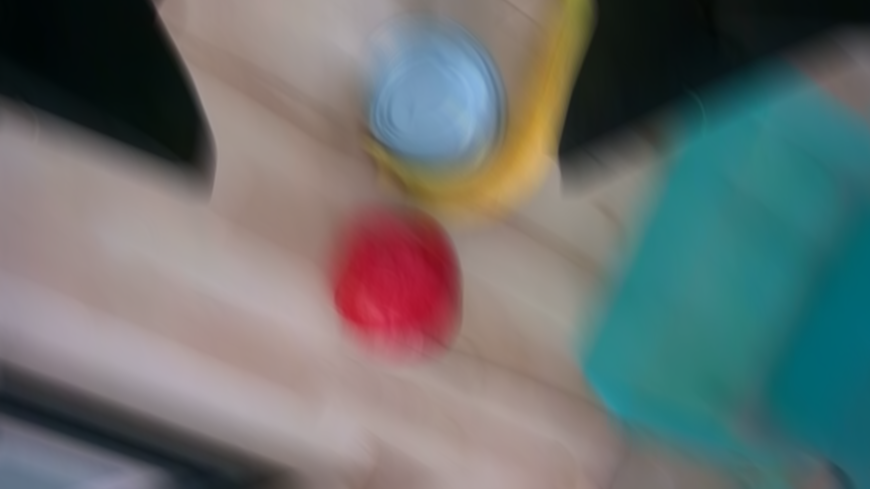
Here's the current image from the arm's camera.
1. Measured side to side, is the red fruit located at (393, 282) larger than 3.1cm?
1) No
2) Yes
2
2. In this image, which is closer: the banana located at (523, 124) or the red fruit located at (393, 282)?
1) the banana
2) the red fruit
2
